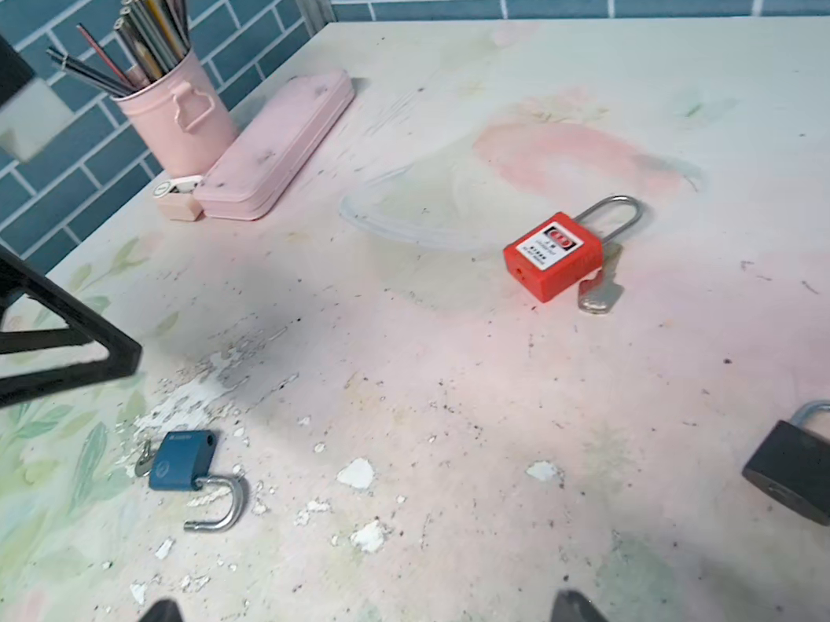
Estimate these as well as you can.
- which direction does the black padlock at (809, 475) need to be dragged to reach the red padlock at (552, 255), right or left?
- Left.
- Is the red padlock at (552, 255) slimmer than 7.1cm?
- Yes.
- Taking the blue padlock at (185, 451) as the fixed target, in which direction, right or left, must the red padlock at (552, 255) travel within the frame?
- Left.
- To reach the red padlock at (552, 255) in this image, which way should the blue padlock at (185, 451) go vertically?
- Up.
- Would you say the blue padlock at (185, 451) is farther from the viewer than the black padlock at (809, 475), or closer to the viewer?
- Farther.
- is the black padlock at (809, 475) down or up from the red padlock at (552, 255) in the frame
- Down.
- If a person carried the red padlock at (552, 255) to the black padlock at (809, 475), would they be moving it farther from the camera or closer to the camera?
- Closer.
